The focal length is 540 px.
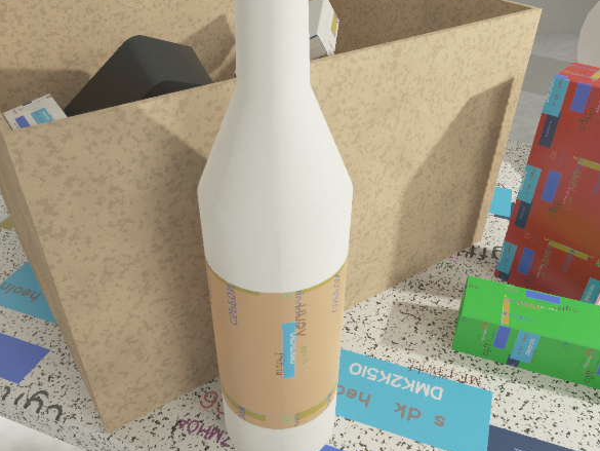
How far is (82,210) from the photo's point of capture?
0.27 metres

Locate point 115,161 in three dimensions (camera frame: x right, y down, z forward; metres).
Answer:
(-0.092, -0.032, 0.266)

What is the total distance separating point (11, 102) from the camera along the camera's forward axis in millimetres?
461

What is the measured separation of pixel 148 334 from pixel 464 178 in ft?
0.95

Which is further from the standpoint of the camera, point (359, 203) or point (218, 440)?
point (359, 203)

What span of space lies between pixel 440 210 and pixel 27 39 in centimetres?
37.7

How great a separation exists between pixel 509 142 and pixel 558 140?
32.6 centimetres

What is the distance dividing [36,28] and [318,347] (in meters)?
0.36

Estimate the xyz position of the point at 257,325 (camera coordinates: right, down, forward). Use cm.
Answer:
(-2.1, 5.0, 26.8)

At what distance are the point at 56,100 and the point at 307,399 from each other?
1.163 ft

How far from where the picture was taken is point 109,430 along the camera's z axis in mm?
358

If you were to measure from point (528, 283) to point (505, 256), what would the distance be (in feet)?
0.10

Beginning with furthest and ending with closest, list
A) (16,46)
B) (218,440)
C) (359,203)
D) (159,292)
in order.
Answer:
1. (16,46)
2. (359,203)
3. (218,440)
4. (159,292)

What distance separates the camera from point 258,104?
0.22 m

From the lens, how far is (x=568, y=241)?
1.411 feet

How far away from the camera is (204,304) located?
35.2 cm

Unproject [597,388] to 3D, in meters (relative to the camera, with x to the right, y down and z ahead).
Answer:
(0.217, 0.119, 0.392)

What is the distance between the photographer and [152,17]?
497 mm

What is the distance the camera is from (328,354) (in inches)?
11.80

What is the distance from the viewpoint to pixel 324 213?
23.9 centimetres

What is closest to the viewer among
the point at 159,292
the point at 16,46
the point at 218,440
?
the point at 159,292

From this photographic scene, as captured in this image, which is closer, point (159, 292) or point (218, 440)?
point (159, 292)
